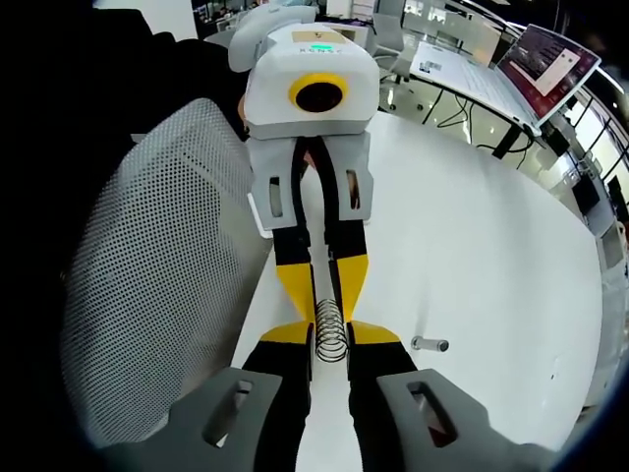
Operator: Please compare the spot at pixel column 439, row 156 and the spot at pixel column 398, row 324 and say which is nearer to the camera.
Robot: The spot at pixel column 398, row 324
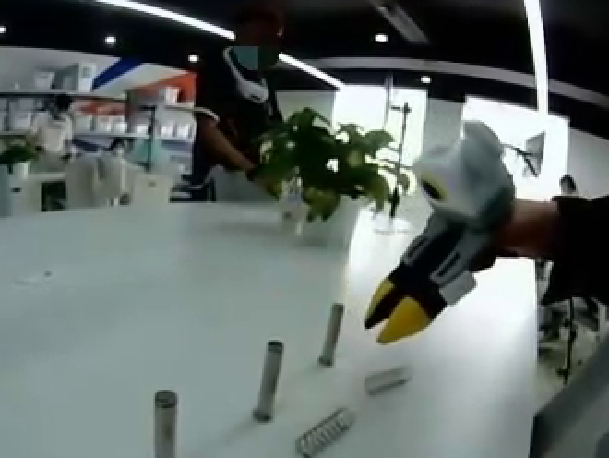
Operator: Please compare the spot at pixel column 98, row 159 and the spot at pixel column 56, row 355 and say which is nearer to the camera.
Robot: The spot at pixel column 56, row 355
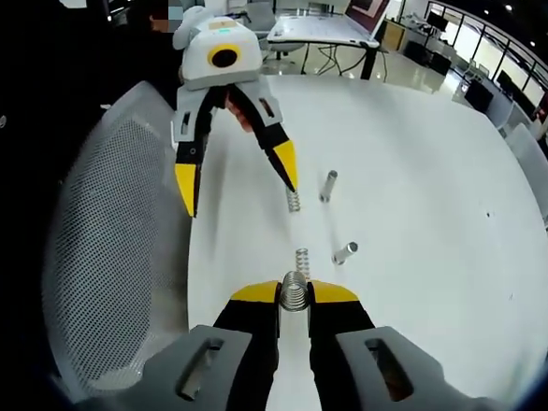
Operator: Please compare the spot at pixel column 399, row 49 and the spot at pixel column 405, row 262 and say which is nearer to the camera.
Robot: The spot at pixel column 405, row 262
